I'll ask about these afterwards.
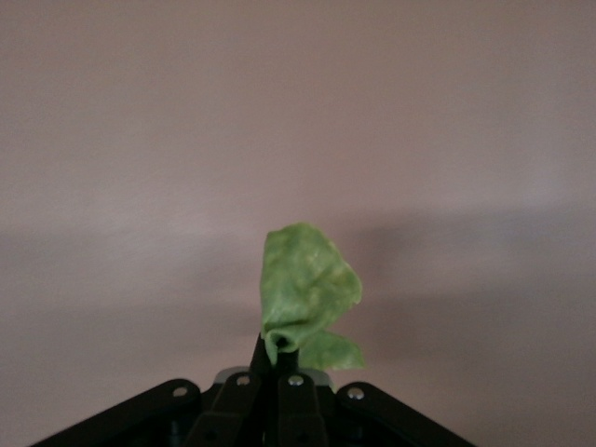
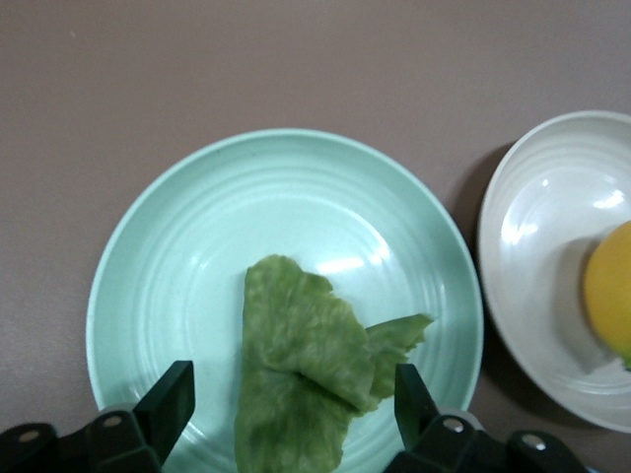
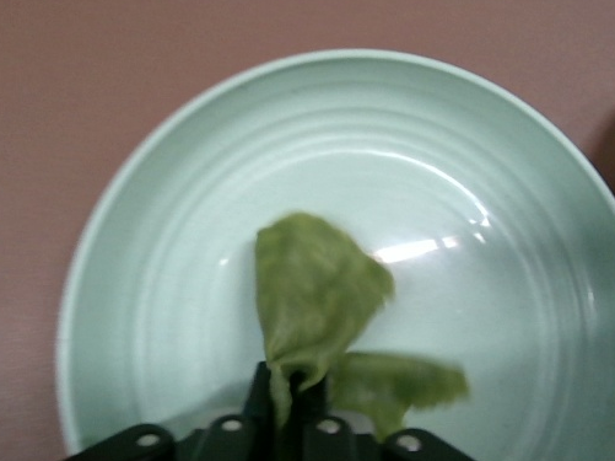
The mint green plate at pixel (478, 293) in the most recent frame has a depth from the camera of 177 millimetres.
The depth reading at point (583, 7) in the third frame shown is 212 millimetres.
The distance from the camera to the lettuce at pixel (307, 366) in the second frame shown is 199 millimetres.
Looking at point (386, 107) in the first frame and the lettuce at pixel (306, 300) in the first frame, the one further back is point (386, 107) in the first frame.
